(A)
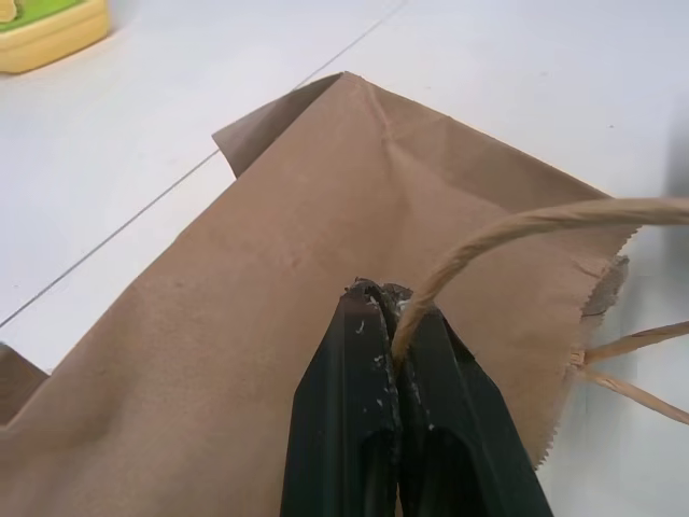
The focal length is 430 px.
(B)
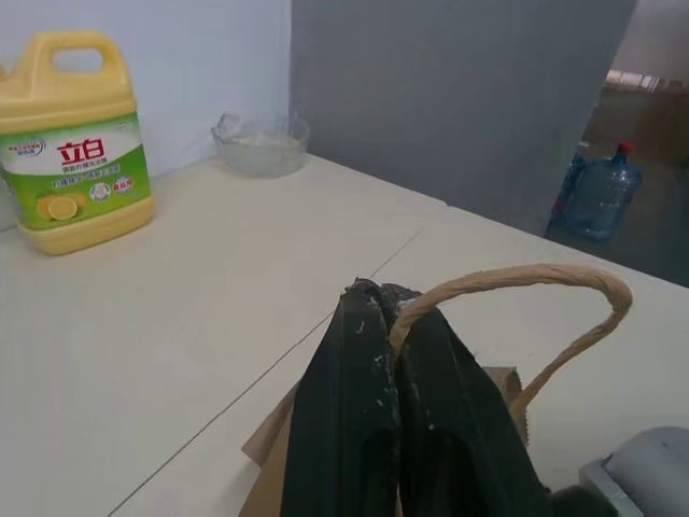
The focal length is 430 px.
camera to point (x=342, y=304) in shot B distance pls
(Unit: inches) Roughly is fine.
Its depth is about 3 inches.
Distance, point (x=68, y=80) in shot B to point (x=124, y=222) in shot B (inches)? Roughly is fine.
I'd say 7 inches.
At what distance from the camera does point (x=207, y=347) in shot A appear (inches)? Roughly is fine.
That's 4 inches.
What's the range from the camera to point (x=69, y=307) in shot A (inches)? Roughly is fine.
Around 9 inches.
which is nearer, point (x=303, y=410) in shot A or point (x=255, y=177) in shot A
Looks like point (x=303, y=410) in shot A.
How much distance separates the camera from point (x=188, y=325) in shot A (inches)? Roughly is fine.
I'd estimate 4 inches.
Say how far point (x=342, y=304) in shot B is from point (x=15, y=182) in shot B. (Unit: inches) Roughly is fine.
Roughly 19 inches.
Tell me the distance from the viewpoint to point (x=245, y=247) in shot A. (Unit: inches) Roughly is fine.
The depth is 5 inches.
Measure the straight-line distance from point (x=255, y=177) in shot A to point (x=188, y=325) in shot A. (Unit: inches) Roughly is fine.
It's about 2 inches.
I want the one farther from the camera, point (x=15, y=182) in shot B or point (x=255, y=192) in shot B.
Point (x=255, y=192) in shot B.
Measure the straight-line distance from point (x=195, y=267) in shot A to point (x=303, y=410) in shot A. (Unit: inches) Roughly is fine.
Roughly 3 inches in a straight line.
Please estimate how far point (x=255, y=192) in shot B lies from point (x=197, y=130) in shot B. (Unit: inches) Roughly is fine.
They're about 6 inches apart.
